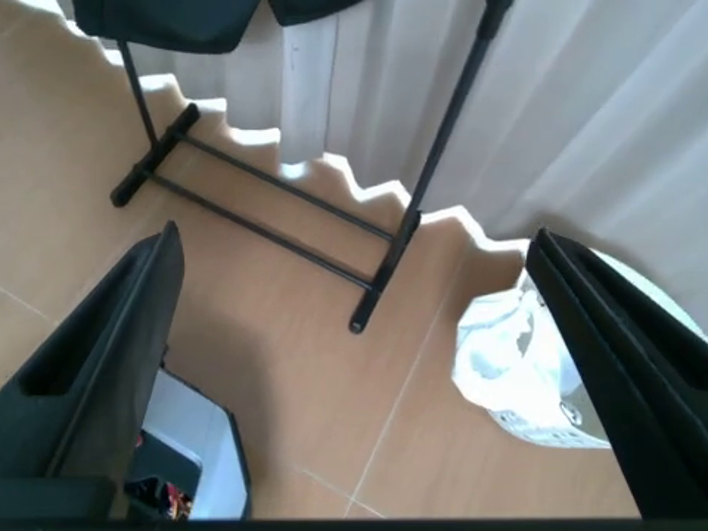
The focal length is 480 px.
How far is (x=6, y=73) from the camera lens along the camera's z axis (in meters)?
1.46

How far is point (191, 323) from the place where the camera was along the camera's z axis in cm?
118.1

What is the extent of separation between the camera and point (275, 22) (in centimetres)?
111.5

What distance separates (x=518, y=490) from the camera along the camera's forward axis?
44.02 inches

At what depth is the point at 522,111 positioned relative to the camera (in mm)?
1015

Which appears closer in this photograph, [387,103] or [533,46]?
[533,46]

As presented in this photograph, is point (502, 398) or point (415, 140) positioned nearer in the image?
point (502, 398)

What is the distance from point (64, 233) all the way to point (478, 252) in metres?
1.17

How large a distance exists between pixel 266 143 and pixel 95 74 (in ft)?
2.08

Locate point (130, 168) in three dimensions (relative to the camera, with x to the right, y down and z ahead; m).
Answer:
(-0.665, -0.288, 1.361)

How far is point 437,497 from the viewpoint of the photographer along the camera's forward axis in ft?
3.56

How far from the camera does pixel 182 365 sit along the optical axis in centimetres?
112.8

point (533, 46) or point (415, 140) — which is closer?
point (533, 46)

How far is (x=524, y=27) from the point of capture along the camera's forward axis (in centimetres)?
83.7

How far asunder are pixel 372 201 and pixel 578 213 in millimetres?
557

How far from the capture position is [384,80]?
1.07 m

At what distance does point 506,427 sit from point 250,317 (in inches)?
26.93

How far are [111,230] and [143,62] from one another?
536 mm

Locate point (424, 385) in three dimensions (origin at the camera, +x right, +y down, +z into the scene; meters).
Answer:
(0.175, 0.303, 1.201)

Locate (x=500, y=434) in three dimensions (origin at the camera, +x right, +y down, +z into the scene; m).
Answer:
(0.359, 0.415, 1.176)

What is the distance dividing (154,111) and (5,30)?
0.66 meters
